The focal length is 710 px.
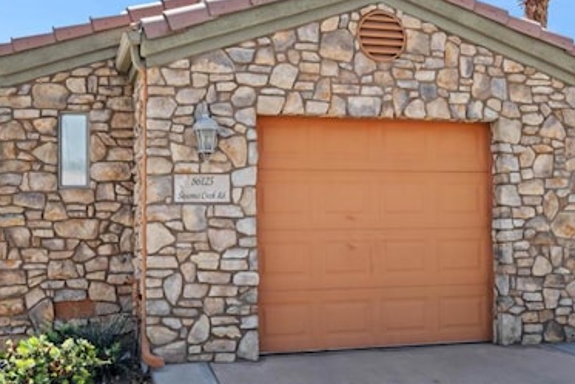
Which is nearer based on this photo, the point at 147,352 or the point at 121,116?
the point at 147,352

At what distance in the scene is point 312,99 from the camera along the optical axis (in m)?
8.10

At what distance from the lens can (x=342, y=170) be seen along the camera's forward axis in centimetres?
840

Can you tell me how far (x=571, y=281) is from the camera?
8.80m

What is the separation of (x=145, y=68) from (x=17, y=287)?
318 centimetres

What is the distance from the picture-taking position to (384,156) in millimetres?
8532

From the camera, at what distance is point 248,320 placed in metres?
7.73

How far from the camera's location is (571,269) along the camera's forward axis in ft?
28.9

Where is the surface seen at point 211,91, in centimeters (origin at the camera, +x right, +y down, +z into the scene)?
(-82, -109, 782)

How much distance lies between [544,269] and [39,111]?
21.4ft

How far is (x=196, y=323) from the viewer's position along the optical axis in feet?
25.1

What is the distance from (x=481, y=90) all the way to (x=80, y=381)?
5.64 meters

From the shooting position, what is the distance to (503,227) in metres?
8.58

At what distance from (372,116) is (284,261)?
1973mm

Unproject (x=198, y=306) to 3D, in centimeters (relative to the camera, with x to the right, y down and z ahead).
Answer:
(-96, 123, 766)

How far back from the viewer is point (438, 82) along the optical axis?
8.51 metres

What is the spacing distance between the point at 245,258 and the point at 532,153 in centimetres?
385

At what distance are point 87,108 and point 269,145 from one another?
7.86ft

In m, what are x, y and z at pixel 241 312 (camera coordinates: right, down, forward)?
(-0.50, 1.31, 7.72)
